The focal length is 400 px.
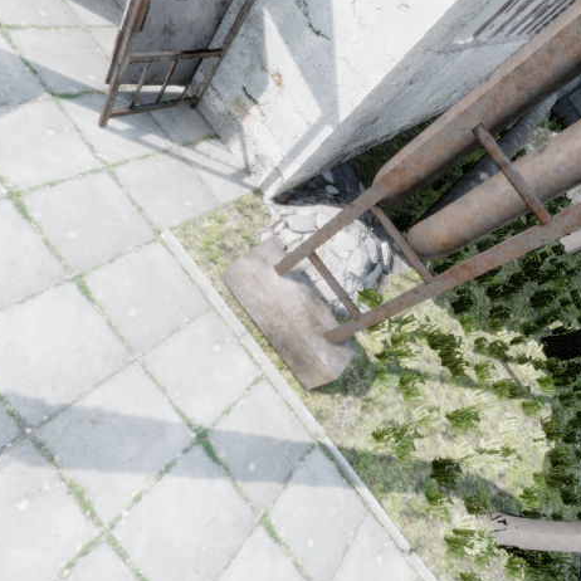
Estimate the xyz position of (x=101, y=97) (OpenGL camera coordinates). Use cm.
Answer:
(-235, 244, -505)

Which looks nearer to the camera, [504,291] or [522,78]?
[522,78]

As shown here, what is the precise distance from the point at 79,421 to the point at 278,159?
12.4ft

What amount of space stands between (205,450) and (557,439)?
6.64 meters

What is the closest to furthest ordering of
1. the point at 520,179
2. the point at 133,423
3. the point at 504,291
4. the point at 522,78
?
the point at 522,78 < the point at 520,179 < the point at 133,423 < the point at 504,291

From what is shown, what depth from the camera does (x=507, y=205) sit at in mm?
4331

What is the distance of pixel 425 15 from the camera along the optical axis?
3525 mm

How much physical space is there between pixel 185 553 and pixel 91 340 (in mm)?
2065

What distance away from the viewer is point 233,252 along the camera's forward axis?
5.25 metres

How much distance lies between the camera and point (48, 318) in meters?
3.89

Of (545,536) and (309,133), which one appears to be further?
(545,536)

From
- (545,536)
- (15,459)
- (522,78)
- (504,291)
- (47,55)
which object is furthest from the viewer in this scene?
(504,291)

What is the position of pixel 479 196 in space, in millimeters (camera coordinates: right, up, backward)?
(2263, 1129, -4537)

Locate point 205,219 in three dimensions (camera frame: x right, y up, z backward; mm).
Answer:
(-1068, 940, -5209)

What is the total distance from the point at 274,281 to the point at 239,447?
1776mm

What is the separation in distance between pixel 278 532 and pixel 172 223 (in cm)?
354

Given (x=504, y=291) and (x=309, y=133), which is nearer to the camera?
(x=309, y=133)

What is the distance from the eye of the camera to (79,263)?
13.8ft

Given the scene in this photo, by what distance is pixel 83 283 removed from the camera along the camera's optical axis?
415 centimetres

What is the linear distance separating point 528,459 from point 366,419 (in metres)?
3.74

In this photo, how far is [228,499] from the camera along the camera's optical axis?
414cm

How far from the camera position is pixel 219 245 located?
5.17 m

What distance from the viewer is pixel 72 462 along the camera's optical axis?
3.61 m
